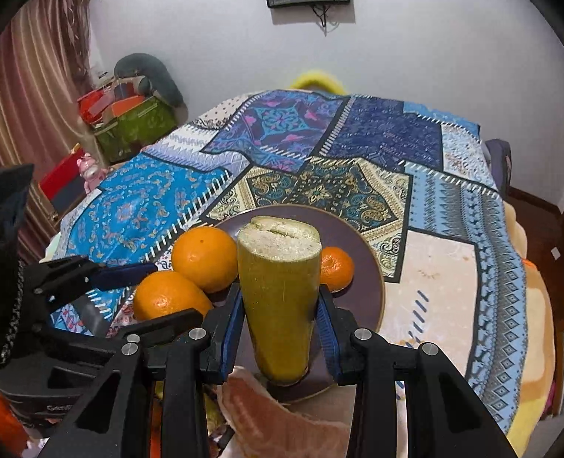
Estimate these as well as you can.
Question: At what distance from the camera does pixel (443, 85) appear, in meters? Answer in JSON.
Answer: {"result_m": 0.77}

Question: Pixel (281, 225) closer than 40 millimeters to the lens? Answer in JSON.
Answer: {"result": false}

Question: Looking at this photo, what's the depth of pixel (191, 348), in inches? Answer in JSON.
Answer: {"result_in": 3}

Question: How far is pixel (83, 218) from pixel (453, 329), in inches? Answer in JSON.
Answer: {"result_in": 20}

